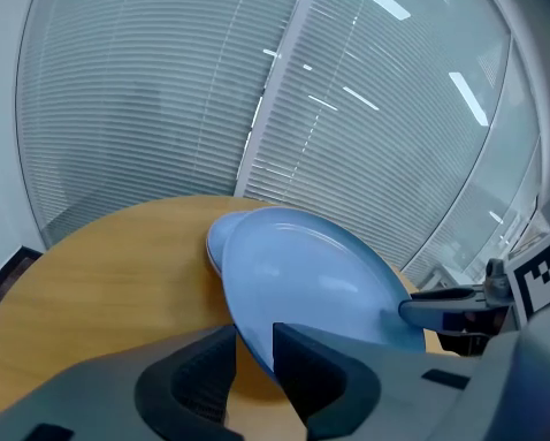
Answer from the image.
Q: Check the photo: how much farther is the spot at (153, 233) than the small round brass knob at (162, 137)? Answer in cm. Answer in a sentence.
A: I can't find the small round brass knob in this picture.
Q: how far apart the spot at (331, 317) and the spot at (296, 124)
Answer in cm. Answer in a sentence.
A: The spot at (331, 317) and the spot at (296, 124) are 58.4 cm apart.
Q: I'd like the distance from the camera to the blue plate at (314, 280). Answer in cm. Answer in a sentence.
A: The estimated depth of the blue plate at (314, 280) from the camera is 17.5 cm.
